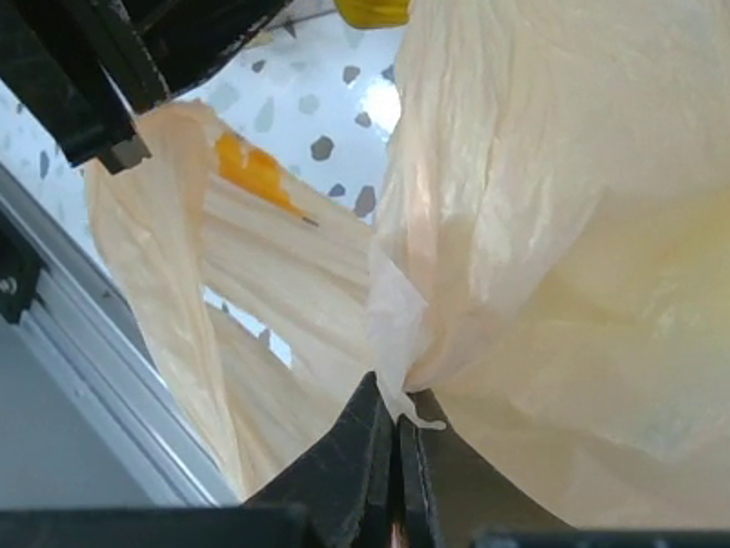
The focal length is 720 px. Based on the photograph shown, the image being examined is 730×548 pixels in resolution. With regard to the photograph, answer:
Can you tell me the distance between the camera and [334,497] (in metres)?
0.08

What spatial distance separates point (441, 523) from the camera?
0.07 m

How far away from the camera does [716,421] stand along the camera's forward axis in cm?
23.2

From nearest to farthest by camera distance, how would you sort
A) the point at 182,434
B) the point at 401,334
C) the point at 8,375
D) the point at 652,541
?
the point at 652,541 → the point at 401,334 → the point at 182,434 → the point at 8,375

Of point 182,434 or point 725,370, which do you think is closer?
point 725,370

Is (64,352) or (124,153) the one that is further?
(64,352)

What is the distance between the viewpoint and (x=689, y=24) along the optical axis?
20.5 cm

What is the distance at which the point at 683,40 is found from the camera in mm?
205

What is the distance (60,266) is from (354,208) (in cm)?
28.3

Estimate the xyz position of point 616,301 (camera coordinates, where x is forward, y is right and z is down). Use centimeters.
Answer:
(22.6, 8.1, 0.9)

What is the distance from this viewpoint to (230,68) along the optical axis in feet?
1.38

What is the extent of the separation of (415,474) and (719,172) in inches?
6.76

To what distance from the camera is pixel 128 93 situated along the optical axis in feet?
0.55

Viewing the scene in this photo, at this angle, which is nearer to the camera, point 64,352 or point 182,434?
point 182,434

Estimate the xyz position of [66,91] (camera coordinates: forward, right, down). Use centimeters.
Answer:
(14.8, -6.0, -3.7)

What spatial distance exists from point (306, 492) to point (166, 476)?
18.06 inches

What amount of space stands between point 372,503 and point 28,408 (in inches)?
23.73

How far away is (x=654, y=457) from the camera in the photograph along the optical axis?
0.23 metres

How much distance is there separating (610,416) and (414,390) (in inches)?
4.90

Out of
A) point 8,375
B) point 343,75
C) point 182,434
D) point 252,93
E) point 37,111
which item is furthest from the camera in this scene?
point 8,375

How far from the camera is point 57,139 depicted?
156 millimetres

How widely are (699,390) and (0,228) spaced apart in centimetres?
53.2

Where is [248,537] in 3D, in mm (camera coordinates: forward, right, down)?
(34, -6, 13)
